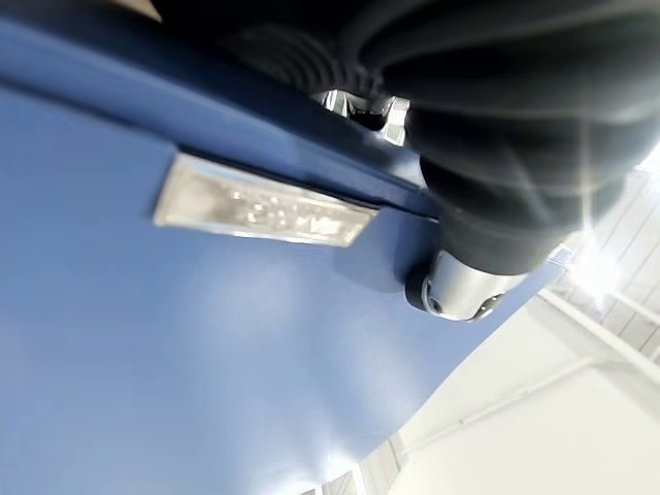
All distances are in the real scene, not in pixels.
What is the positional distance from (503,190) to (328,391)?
0.410 feet

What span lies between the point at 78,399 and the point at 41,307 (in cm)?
4.2

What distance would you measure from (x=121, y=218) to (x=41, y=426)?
8.5 cm

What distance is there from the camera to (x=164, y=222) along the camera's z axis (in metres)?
0.072

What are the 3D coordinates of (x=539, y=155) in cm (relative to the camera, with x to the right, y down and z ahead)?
(3.3, -1.8, 5.2)

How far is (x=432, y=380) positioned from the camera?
0.623 feet

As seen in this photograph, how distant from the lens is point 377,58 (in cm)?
6.0

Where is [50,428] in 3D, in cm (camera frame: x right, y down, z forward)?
(-9.3, 5.3, 10.4)

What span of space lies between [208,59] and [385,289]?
0.084 m

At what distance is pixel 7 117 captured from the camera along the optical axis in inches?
2.01

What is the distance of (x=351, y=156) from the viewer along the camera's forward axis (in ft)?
0.250

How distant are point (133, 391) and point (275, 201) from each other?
8.3 cm

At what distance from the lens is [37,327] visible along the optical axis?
0.256 ft

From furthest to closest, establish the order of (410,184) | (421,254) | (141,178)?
(421,254), (410,184), (141,178)

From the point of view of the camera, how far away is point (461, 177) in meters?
0.067

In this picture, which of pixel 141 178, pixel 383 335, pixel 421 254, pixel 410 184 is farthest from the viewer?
pixel 383 335

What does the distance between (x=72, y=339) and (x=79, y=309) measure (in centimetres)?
1.2

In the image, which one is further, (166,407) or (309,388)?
(309,388)

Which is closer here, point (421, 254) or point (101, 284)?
point (101, 284)

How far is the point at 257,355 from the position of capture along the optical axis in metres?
0.119

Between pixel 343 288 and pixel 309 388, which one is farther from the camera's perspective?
pixel 309 388

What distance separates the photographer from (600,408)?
1.405m

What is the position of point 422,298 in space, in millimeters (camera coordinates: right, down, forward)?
(28, 11, 106)
